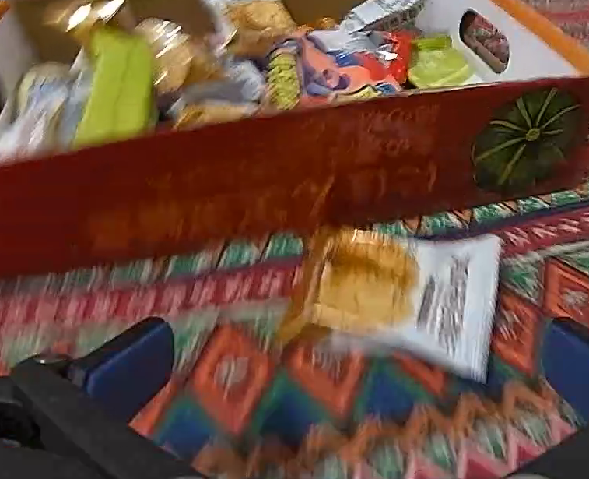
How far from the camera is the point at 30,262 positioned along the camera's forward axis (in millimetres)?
242

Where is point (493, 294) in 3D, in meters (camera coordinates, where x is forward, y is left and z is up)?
(0.219, -0.077, -0.023)

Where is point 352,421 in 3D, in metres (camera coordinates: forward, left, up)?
(0.193, -0.019, -0.063)

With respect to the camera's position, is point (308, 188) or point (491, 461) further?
point (308, 188)

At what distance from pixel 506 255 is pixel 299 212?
93mm

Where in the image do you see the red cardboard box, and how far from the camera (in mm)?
[208,199], 235 mm

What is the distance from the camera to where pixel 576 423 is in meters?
0.181

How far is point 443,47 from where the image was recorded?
367 millimetres

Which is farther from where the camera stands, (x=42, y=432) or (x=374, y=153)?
(x=374, y=153)

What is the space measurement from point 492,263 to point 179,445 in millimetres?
140

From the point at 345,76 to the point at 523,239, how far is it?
127 millimetres

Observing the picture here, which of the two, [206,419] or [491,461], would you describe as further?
[206,419]

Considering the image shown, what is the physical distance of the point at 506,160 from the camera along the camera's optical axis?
9.91 inches

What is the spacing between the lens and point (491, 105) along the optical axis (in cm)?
22.8

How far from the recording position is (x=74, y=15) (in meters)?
0.356

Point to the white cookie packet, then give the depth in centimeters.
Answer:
(402,293), 21.9 centimeters

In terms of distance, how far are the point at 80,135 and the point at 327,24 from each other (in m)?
0.208

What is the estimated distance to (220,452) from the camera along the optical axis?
0.614 feet

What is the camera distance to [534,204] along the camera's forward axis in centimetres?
26.9
